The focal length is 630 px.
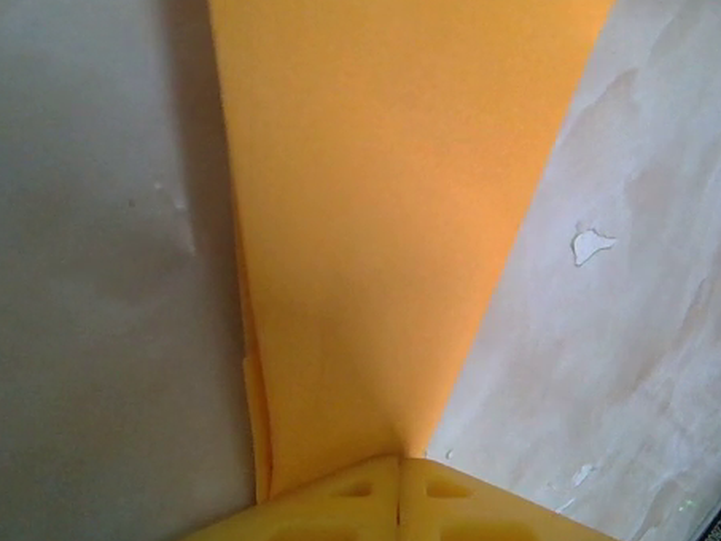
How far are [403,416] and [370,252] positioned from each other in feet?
0.092

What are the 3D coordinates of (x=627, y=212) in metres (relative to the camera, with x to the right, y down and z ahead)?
(0.051, -0.011, 0.117)

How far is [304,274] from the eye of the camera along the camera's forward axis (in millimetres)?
67

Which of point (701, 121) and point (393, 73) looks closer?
point (393, 73)

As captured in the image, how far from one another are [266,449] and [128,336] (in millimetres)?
25

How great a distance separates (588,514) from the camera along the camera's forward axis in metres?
0.171

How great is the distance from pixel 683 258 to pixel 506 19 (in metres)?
0.101

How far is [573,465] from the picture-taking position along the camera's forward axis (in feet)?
0.489

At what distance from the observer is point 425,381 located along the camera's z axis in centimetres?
8.8

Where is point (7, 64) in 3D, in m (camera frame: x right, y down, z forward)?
(-0.024, -0.014, 0.044)

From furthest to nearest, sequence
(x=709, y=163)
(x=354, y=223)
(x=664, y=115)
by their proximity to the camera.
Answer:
(x=709, y=163) → (x=664, y=115) → (x=354, y=223)

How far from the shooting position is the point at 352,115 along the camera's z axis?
6.3 cm

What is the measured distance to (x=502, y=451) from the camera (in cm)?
11.9

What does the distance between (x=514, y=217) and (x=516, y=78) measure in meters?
0.020

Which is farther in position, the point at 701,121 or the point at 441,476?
the point at 701,121

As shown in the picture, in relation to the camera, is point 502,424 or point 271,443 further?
point 502,424

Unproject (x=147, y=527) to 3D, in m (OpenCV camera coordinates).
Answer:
(-0.022, 0.027, 0.067)

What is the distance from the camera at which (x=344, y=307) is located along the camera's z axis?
72 mm

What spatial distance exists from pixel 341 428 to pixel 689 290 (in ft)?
0.396

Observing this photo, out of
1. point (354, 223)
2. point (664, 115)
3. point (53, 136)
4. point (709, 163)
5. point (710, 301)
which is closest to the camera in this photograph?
point (53, 136)

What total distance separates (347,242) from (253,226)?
12 millimetres

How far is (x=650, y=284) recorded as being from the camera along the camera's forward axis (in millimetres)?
139

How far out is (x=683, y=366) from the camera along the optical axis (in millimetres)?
182
